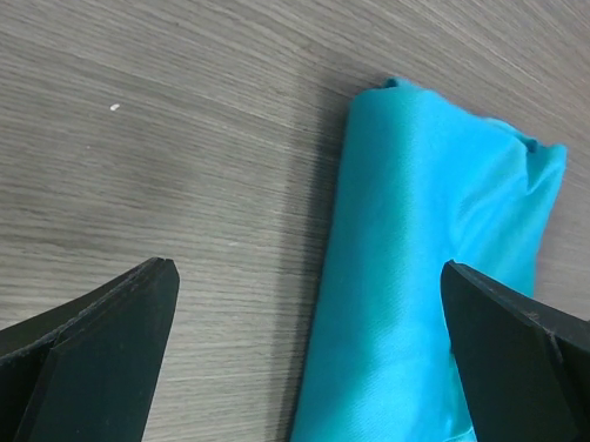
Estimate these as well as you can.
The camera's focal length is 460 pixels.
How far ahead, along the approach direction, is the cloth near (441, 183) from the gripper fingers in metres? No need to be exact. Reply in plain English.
Ignoring sideways offset, the cloth is ahead of the fingertips along the gripper's pointing direction by 0.08 m.
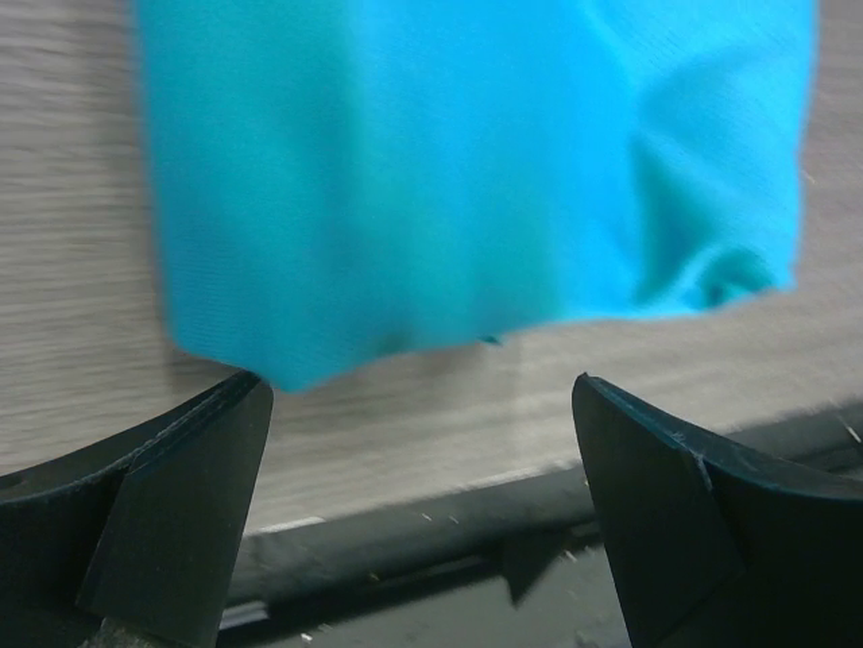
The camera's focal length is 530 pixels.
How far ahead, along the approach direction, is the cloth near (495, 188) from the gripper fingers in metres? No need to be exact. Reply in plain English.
Ignoring sideways offset, the cloth is ahead of the fingertips along the gripper's pointing direction by 0.03 m.
